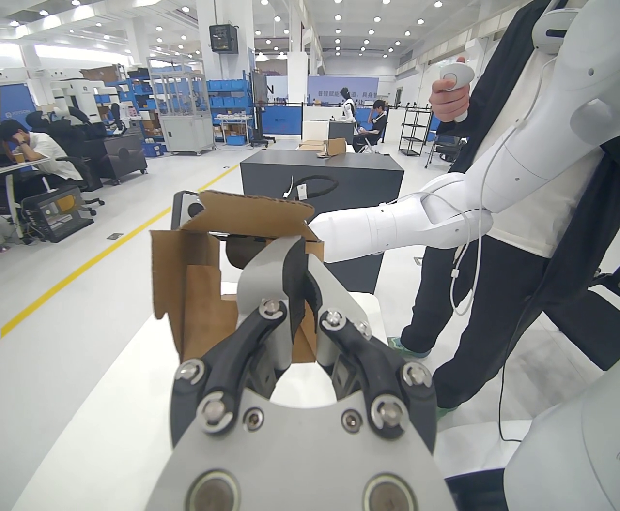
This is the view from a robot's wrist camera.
Operator: How far is the spot at (140, 359) from where the picture was taken? Roughly is fine.
Robot: 49 cm
Operator: i need the depth for the desk at pixel (96, 412)
Roughly is fine.
Robot: 39 cm
Operator: Need depth of the spot at (189, 128) from the camera. Roughly is fine.
Robot: 490 cm
Operator: How far is it from the desk at pixel (96, 412) over to the spot at (131, 311)? Roughly is fine.
Robot: 128 cm
Operator: I need to know which of the spot at (116, 385) and the spot at (198, 364) is farther from the camera.
Robot: the spot at (116, 385)
Operator: Calculate the distance from the spot at (185, 422) to the spot at (116, 385). Roughly is fine.
Robot: 55 cm
Operator: Estimate how far from the lens the spot at (150, 167) is. Roughly is fine.
Robot: 444 cm
Operator: Find the distance between the spot at (198, 364) and the spot at (189, 128). Roughly is fine.
Robot: 612 cm
